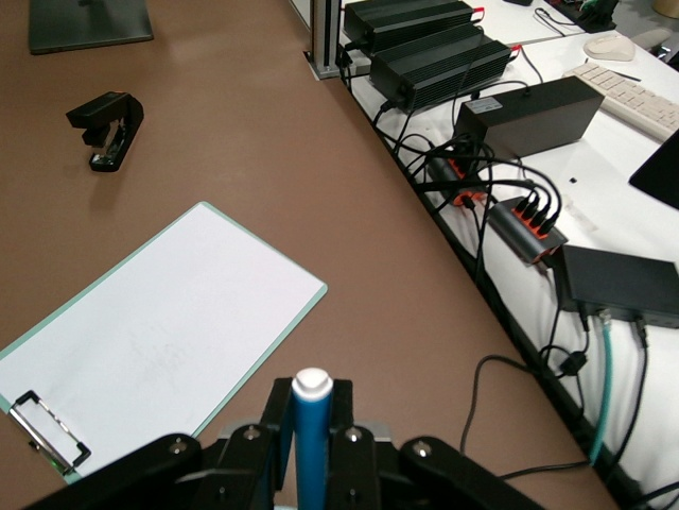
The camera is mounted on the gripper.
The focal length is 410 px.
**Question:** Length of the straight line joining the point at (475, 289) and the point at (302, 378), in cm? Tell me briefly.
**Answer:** It's about 40.0cm.

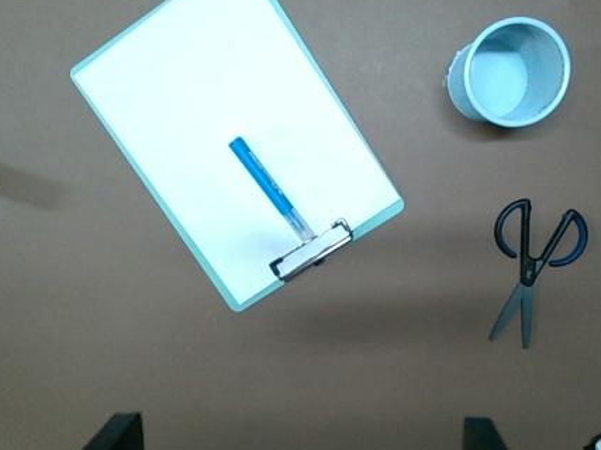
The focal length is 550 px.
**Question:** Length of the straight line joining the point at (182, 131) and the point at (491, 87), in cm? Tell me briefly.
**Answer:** It's about 32.1cm.

